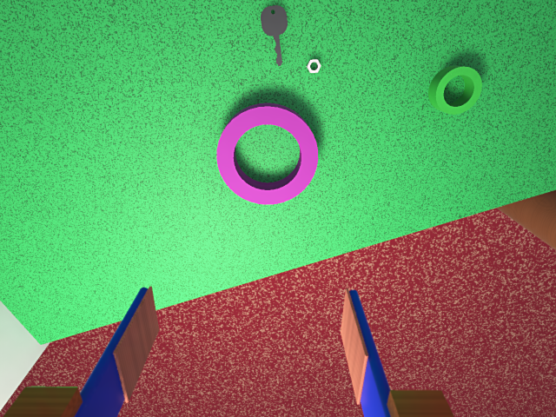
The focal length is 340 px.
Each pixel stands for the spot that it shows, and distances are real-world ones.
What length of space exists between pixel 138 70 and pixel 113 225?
19.5cm

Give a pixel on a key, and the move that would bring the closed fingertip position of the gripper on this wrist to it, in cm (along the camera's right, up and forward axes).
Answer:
[274,26], offset (0.9, 22.5, 19.8)

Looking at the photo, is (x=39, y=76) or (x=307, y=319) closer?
(x=39, y=76)

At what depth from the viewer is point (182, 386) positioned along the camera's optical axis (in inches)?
68.10

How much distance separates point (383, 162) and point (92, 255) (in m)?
0.396

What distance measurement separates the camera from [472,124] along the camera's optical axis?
0.394 meters

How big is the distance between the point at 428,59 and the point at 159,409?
80.62 inches

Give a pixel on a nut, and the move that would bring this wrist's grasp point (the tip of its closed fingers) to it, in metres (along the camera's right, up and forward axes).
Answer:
(318, 66), offset (0.054, 0.191, 0.212)

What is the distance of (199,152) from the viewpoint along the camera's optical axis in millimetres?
399

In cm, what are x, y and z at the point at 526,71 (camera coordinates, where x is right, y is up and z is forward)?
(27.0, 14.9, 37.1)

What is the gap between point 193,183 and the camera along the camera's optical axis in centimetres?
41.6

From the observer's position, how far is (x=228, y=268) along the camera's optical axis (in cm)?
47.1

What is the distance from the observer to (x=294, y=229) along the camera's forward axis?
1.469 ft

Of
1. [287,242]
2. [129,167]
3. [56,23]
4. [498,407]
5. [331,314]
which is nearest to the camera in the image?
[56,23]

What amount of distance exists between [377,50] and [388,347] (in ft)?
5.259

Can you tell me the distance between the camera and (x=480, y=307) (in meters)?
1.560

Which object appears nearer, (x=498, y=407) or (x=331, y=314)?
(x=331, y=314)

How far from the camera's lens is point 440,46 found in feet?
1.173

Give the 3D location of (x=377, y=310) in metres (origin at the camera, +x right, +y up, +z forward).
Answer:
(0.453, -0.465, 1.550)
